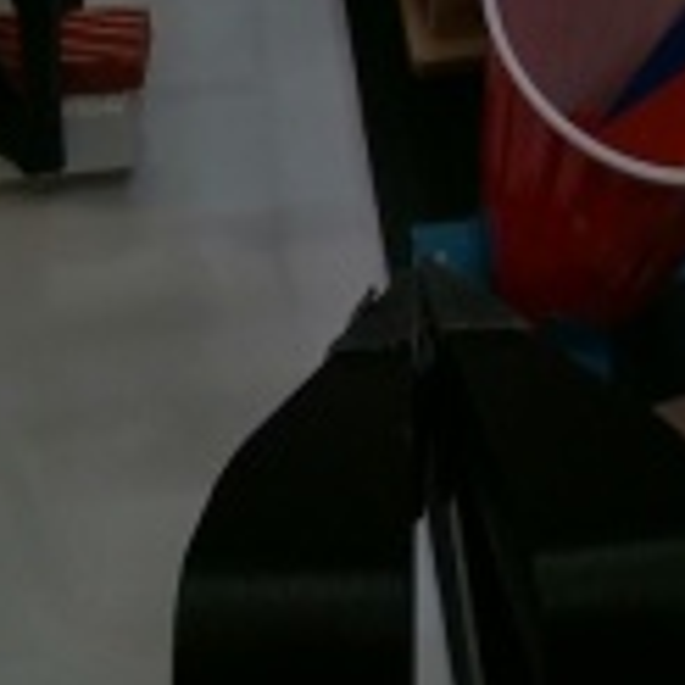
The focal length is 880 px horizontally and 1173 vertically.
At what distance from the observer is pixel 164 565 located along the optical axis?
0.259 m

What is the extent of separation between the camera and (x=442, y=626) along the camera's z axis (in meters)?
0.254

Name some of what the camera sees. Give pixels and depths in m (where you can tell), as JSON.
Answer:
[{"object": "sushi", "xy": [91, 52], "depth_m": 0.282}, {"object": "board", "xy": [2, 442]}]

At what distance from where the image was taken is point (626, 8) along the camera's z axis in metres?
0.265

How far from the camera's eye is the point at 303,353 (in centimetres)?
28.5

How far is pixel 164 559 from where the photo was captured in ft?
0.851

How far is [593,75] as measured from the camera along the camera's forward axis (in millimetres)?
281
